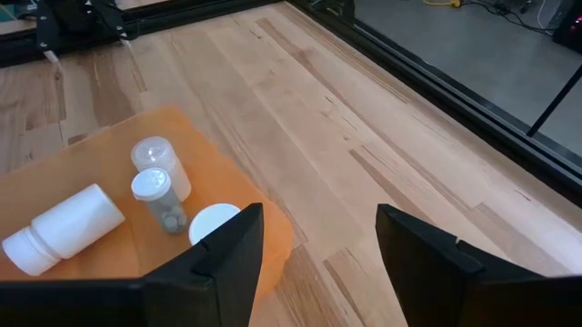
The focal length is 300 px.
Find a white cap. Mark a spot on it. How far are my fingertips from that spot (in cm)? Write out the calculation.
Where the fingertips would meet: pixel (325, 215), depth ≈ 10.9 cm
White cap: pixel (152, 182), depth ≈ 21.6 cm
Ahead = object depth − fingertip depth = 21.6 − 10.9 = 10.7 cm
Right of the fingertips ≈ -11.6 cm
Down from the fingertips ≈ -0.6 cm
Total distance = √(ahead² + right² + down²) = √(10.7² + (-11.6)² + (-0.6)²) = 15.8 cm
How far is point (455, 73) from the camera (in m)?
2.080
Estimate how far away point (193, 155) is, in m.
0.283
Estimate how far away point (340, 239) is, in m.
0.250
